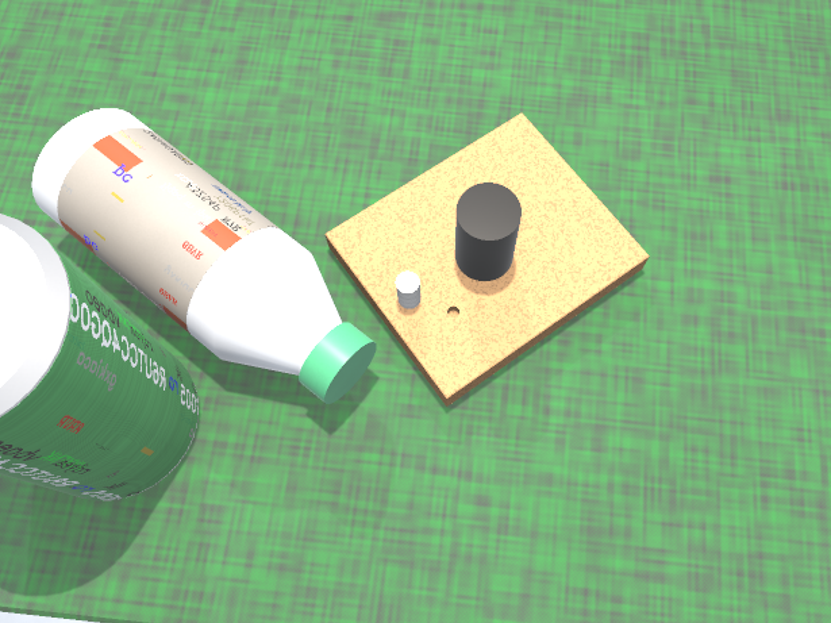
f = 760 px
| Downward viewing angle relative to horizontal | 69 deg |
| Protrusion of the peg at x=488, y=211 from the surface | 4 centimetres |
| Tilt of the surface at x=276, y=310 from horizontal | 27 deg |
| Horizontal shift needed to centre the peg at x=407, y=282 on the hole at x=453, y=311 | 2 centimetres |
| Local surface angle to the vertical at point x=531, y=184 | 90 deg |
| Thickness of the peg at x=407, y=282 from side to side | 1 centimetre |
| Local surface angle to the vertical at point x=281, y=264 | 52 deg |
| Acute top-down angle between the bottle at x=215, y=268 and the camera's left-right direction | 40 deg |
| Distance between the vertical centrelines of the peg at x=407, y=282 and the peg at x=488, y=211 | 4 centimetres |
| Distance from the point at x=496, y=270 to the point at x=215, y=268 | 11 centimetres |
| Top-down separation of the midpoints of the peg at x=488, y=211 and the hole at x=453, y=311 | 3 centimetres |
